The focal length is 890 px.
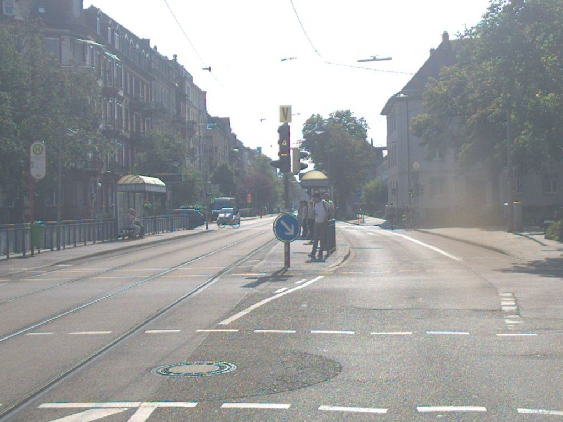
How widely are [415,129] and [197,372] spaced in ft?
209

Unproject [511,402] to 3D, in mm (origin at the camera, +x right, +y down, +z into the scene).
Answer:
(1740, 1383, 6650)

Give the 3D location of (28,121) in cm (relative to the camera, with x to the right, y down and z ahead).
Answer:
(-1519, -515, 5539)

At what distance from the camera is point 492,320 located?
1166 centimetres

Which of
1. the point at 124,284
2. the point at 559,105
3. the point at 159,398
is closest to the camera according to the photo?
the point at 159,398

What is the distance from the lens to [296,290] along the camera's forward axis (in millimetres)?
16043

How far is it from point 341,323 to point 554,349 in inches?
124

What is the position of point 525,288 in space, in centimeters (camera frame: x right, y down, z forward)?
(437, 133, 1573)

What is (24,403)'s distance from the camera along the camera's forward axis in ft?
23.3

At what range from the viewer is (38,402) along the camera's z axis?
715cm

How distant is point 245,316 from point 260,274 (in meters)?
8.04

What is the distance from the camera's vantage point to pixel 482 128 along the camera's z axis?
179 ft

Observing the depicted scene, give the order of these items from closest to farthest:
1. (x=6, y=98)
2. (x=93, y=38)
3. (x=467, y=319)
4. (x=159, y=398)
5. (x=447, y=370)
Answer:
(x=159, y=398) < (x=447, y=370) < (x=467, y=319) < (x=6, y=98) < (x=93, y=38)

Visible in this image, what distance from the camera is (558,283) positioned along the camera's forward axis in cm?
1659

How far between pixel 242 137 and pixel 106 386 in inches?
553

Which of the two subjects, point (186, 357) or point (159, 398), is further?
point (186, 357)

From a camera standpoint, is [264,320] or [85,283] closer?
[264,320]

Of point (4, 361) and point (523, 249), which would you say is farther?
point (523, 249)

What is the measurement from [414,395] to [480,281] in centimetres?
1060

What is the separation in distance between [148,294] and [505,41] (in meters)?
17.2

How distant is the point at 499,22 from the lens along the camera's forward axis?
2822cm

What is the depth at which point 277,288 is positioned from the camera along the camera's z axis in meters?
16.8

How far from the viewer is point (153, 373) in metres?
8.24
